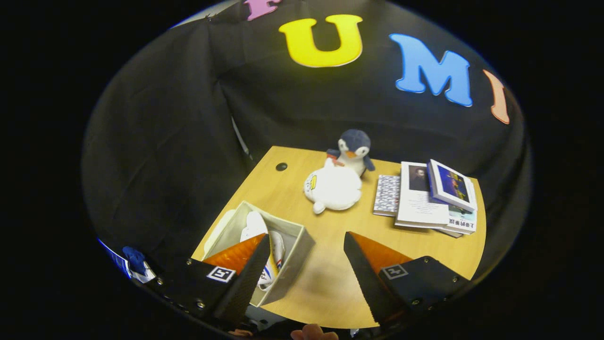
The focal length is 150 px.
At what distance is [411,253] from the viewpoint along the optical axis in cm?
32.9

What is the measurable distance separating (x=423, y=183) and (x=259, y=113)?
0.854 m

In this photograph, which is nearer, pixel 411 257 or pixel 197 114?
pixel 411 257

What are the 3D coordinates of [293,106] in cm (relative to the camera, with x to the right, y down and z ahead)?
(-5.8, -37.1, 65.5)

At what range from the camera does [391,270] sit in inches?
2.61

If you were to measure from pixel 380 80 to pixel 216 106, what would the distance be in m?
0.900

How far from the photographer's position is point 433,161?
39.8 centimetres

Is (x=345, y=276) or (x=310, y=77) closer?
(x=345, y=276)

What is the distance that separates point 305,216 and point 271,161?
1.293 ft

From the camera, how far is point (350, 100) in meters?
0.521

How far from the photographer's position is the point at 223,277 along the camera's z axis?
60 millimetres

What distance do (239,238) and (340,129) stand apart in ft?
2.016

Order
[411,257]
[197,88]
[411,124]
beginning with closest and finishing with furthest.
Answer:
1. [411,257]
2. [411,124]
3. [197,88]

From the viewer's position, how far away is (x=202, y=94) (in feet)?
2.087

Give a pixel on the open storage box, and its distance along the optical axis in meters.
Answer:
[292,255], 0.272 meters

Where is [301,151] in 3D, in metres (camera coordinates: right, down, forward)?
(-0.025, -0.143, 0.783)

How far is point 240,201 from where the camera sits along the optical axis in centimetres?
60.7

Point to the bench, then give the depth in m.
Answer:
[330, 278], 0.337 m

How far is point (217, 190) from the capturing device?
953 mm

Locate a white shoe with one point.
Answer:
(276, 245)
